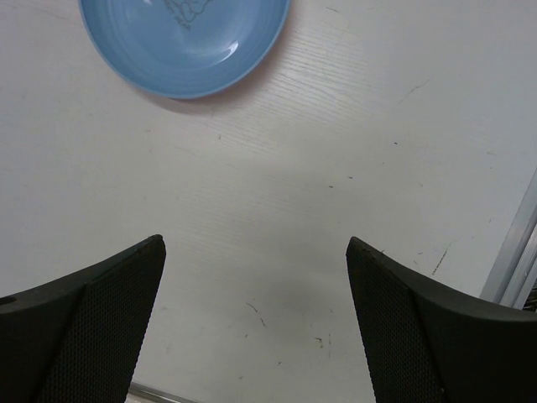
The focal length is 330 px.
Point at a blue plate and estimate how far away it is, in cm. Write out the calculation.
Location: (183, 49)
Endpoints: (97, 49), (269, 49)
Apparent size = 269 - 97 = 172 px
True size ≈ 16.4 cm
Depth = focal length × true size / apparent size = 330 × 16.4 / 172 = 31.5 cm
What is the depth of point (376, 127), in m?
0.332
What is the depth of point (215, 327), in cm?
38.2
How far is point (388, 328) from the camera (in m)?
0.097
